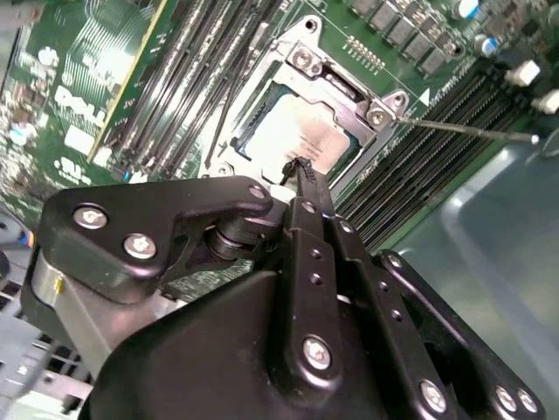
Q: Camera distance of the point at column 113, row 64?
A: Around 16.5cm
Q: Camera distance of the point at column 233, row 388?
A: Around 5.9cm
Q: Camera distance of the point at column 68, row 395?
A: Around 17.4cm
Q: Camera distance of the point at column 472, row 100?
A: Around 16.9cm
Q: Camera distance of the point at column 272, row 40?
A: Around 15.6cm
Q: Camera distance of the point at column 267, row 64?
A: Around 16.2cm
